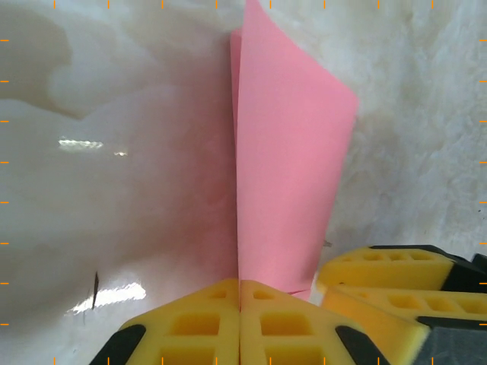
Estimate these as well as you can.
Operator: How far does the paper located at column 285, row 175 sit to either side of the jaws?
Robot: 2.2 centimetres right, roughly.
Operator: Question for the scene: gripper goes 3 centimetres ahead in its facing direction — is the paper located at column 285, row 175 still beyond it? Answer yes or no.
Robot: Yes.
